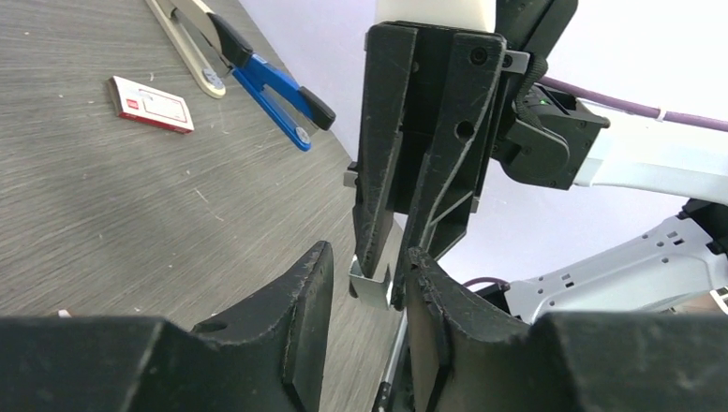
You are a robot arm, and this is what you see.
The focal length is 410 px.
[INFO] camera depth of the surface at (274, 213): 45.6 cm
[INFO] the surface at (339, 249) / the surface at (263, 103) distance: 22.3 cm
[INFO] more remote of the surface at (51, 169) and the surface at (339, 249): The surface at (339, 249)
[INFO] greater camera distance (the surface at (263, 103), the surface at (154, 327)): The surface at (263, 103)
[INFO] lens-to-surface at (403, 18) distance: 19.4 cm
